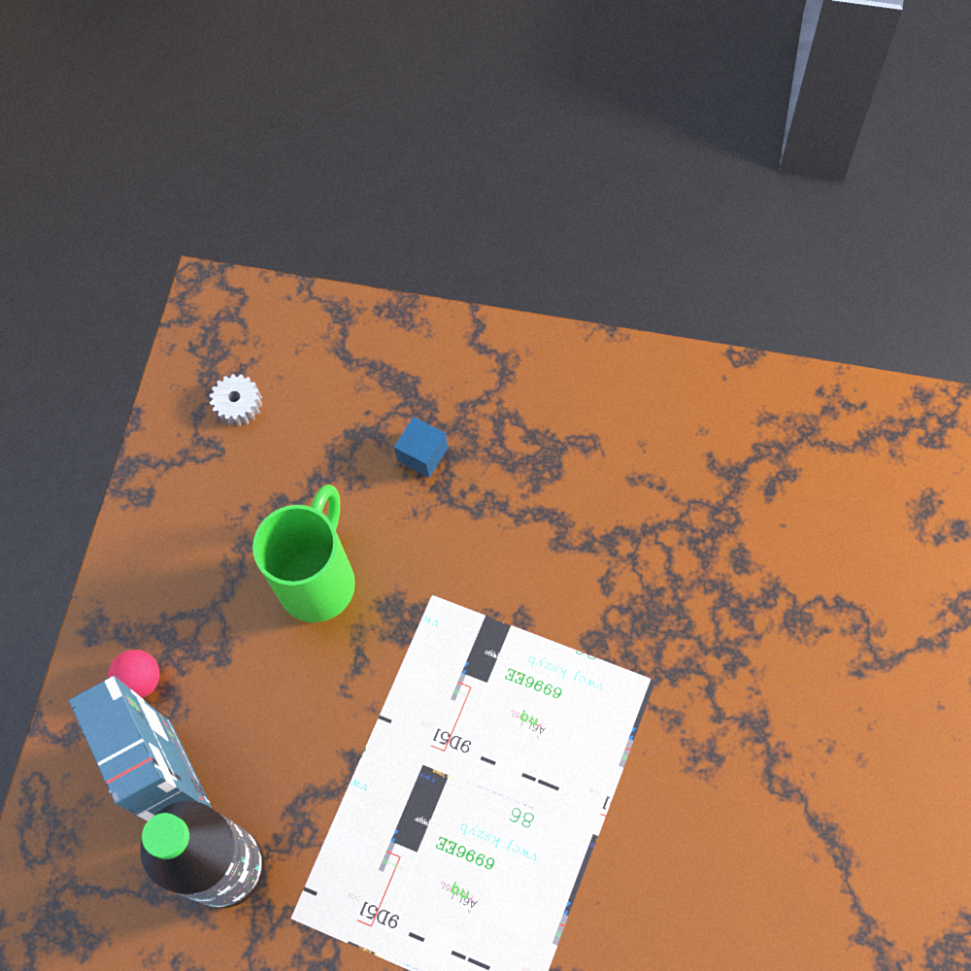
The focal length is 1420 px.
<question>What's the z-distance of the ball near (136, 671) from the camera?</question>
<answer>Depth: 3.9 feet.</answer>
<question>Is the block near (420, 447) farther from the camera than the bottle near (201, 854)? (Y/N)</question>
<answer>Y</answer>
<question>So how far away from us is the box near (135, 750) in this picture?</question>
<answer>Close to 3.4 feet.</answer>
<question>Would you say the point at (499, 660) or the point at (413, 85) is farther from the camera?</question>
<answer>The point at (413, 85).</answer>
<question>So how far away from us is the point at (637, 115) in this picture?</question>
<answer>Close to 8.1 feet.</answer>
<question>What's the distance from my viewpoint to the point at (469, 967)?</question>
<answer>Around 3.8 feet.</answer>
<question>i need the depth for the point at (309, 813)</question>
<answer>Estimated at 3.9 feet.</answer>
